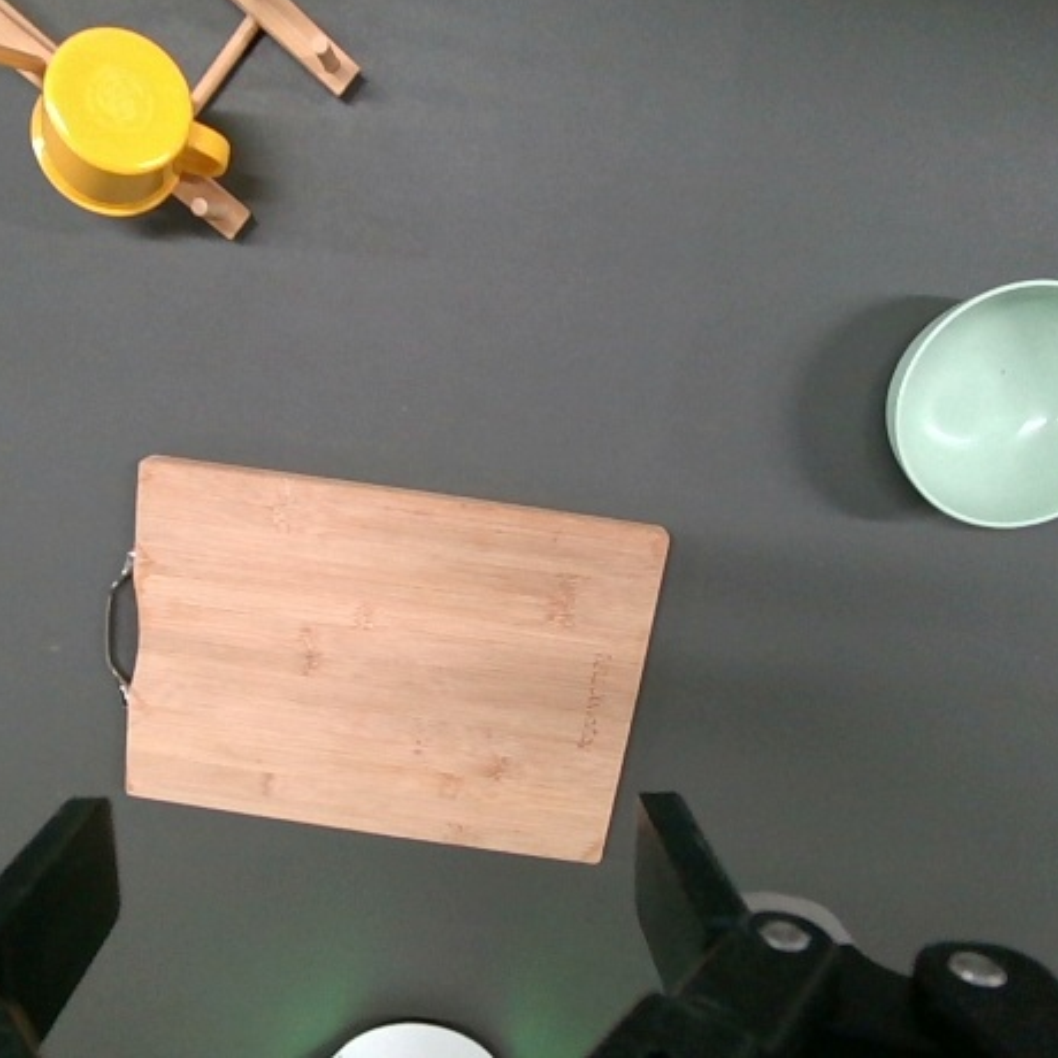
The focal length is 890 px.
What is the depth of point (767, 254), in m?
0.516
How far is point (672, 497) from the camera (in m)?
0.554
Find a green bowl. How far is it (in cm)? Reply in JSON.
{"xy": [1022, 392], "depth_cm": 51.9}
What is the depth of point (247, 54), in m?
0.501
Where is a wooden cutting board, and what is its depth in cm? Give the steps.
Position in the image: (385, 661)
Endpoints: (138, 625), (636, 697)
Size in the image = √((636 - 138)² + (697 - 625)²) = 503 px
True size ≈ 32.6 cm
Depth = focal length × true size / size in the image = 890 × 32.6 / 503 = 57.7 cm
